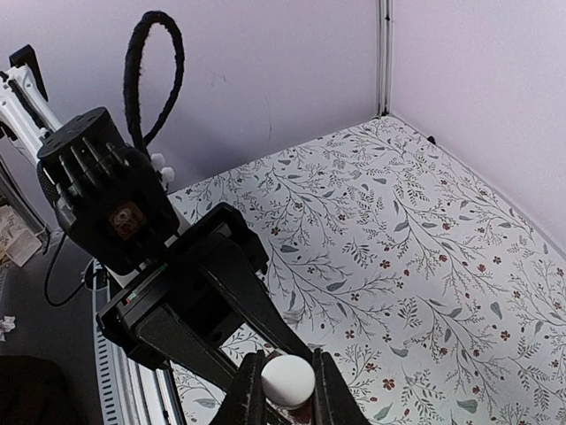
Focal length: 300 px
Give the straight-line distance between the white cap @ <287, 376> and the tool tip. I need it in cm. Just the number.
=> 1.7
